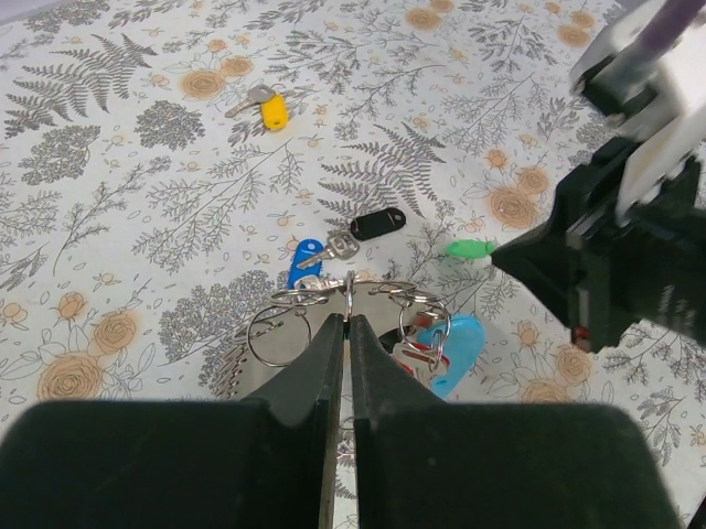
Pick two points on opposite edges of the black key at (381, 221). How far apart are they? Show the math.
Real span ≈ 4.9 cm
Endpoints: (350, 232), (404, 215)
Span in pixels = √((404 - 350)² + (232 - 215)²) = 57 px
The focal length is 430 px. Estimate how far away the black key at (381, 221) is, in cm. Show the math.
Distance = focal length · real span / span in pixels = 430 · 4.9 / 57 = 37.0 cm
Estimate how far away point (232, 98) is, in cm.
40.2
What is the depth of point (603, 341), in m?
0.215
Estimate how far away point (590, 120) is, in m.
0.437
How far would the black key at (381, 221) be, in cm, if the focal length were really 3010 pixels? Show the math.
Distance = focal length · real span / span in pixels = 3010 · 4.9 / 57 = 258.8 cm
